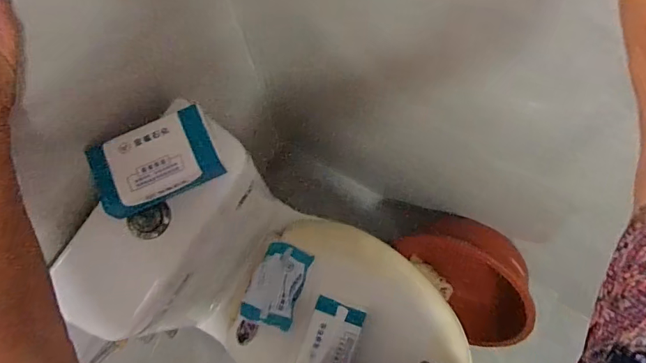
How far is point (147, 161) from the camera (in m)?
0.573
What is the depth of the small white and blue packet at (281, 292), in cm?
83.8
